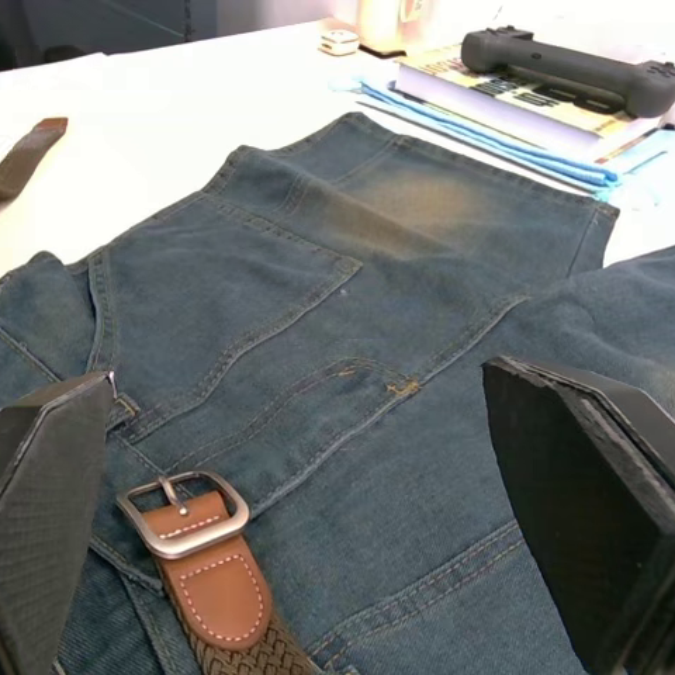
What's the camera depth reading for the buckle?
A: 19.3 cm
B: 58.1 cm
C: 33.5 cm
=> A
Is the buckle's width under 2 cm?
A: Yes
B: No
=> B
